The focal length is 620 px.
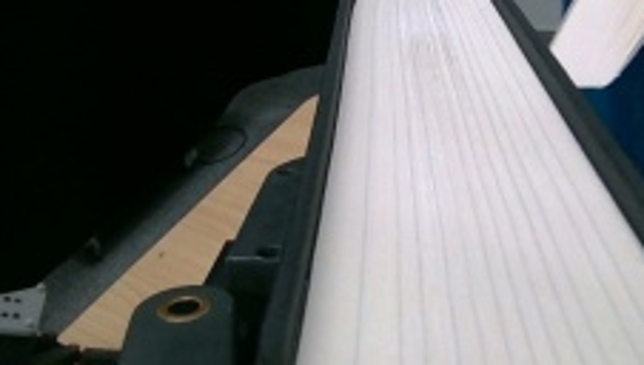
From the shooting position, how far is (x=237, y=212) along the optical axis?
68.5 centimetres

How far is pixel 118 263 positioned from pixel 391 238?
5.882 feet

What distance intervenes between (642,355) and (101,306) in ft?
2.135

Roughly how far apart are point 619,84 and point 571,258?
17.8 centimetres

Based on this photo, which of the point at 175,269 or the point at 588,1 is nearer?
the point at 588,1

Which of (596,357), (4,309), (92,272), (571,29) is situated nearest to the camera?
(596,357)

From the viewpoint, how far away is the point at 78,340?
0.625m

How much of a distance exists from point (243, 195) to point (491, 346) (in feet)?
2.131

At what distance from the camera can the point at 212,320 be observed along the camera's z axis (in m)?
0.067

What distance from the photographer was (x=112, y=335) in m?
0.610

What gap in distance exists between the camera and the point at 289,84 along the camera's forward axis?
2017 mm

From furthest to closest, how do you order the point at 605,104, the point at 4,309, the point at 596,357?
the point at 4,309
the point at 605,104
the point at 596,357

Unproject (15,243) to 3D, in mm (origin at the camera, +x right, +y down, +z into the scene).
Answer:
(-728, 145, 1571)

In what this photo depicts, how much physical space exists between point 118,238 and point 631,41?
1.782m

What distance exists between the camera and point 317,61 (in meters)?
1.879

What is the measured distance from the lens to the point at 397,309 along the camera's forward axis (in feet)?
0.228

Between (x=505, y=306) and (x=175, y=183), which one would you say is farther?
(x=175, y=183)

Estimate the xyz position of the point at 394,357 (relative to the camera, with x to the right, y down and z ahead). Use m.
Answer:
(0.008, 0.018, 0.065)

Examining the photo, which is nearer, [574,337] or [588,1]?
[574,337]

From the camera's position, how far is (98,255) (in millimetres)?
1829

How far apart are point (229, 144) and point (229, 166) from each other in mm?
113

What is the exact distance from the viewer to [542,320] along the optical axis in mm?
66

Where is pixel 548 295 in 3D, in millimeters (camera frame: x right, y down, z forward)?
(26, 13, 69)
